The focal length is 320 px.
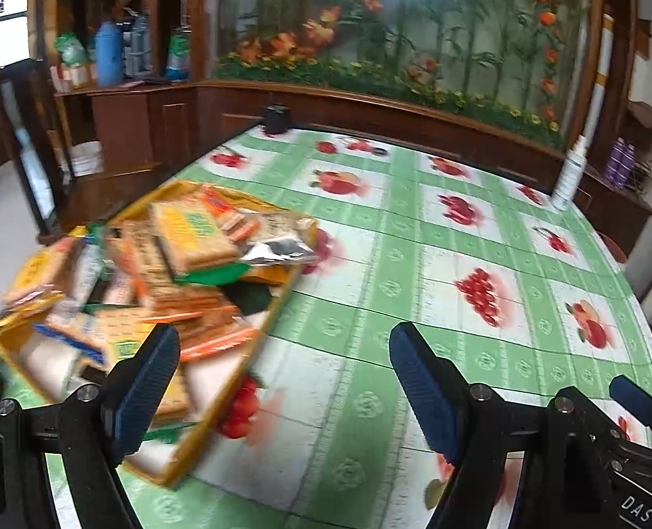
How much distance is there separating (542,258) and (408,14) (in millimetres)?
1144

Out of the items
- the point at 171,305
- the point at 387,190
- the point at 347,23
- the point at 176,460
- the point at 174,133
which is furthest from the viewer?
the point at 174,133

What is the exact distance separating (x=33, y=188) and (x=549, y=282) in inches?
44.90

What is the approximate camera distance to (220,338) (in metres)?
0.22

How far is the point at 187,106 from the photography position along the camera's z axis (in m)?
1.28

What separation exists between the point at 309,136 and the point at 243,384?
1.869 feet

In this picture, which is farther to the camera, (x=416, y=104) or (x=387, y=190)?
(x=416, y=104)

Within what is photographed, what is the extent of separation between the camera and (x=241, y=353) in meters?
0.24

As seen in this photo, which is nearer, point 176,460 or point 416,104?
point 176,460

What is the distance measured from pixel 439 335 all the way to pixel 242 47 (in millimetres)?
1439

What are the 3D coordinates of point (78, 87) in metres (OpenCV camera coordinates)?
(-1.351, -0.975, 1.195)

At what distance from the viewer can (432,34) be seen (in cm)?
103.2

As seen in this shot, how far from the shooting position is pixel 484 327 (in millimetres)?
301

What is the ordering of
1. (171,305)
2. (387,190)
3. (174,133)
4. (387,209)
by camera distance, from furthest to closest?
1. (174,133)
2. (387,190)
3. (387,209)
4. (171,305)

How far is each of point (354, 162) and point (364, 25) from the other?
0.91 meters

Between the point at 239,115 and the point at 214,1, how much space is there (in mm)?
590

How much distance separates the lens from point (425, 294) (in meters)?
0.33

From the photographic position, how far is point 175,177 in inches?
16.64

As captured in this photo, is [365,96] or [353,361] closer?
[353,361]

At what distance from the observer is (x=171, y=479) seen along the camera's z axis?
14.3 centimetres

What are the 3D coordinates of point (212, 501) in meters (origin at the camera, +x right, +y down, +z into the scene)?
(-0.065, 0.152, 0.154)

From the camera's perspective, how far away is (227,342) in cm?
22.3

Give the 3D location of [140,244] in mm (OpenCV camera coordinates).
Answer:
(-144, -14, 222)
